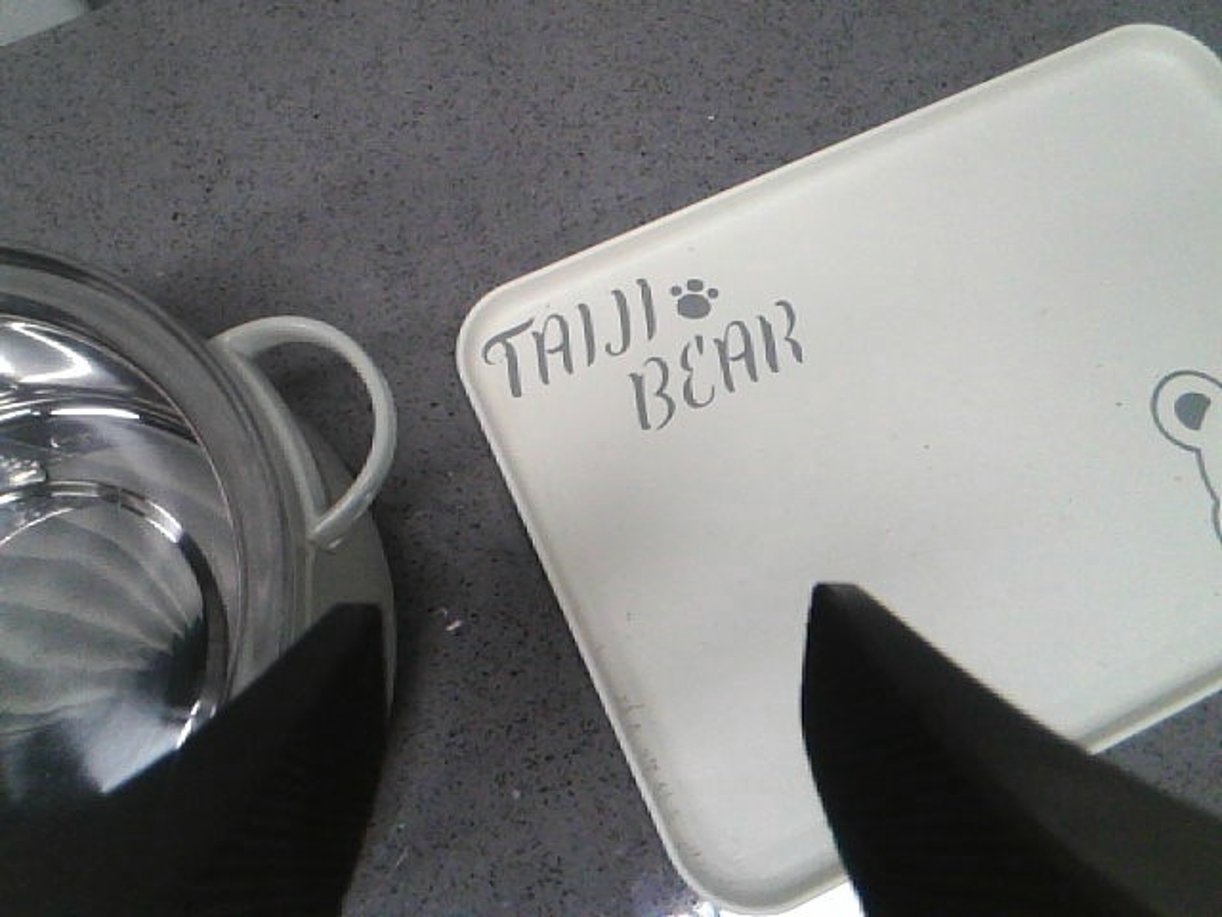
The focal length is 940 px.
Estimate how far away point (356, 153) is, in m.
0.444
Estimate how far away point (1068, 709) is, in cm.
35.1
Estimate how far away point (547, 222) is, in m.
0.428
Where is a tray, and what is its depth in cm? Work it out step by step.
Pixel: (909, 367)
Opposite edges: (814, 157), (1058, 728)
Size in the image = sqrt((1058 - 814)^2 + (728 - 157)^2) = 621 px
Real size: about 25.3 cm
Distance = focal length * real size / size in the image = 940 * 25.3 / 621 = 38.3 cm
